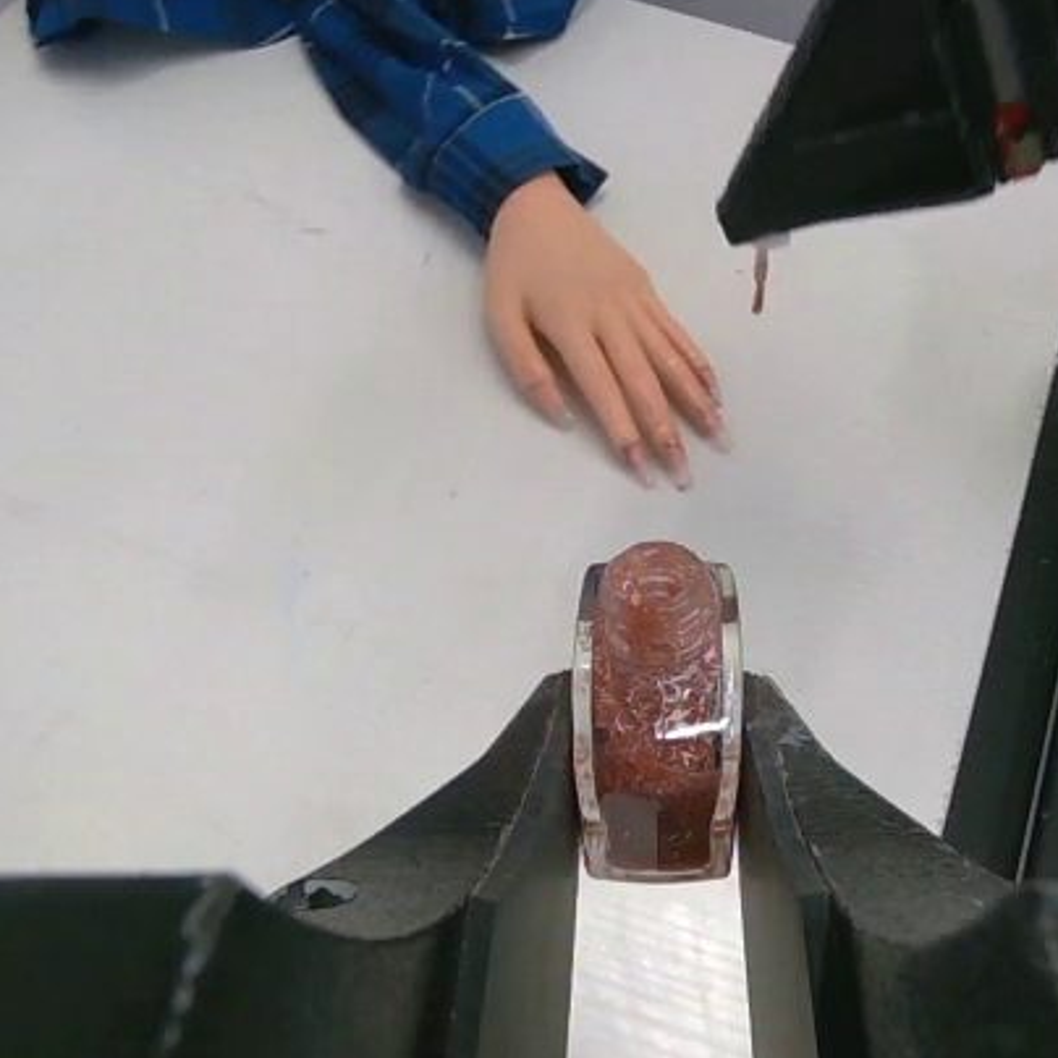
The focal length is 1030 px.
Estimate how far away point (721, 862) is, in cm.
13.8
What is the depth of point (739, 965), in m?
0.39
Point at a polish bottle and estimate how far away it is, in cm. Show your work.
Pixel: (661, 705)
Edge pixels: (657, 543), (657, 881)
Apparent size = 881 − 543 = 338 px
Real size ≈ 4.5 cm
Depth = focal length × real size ÷ apparent size = 1030 × 4.5 ÷ 338 = 13.7 cm
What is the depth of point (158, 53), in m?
0.65
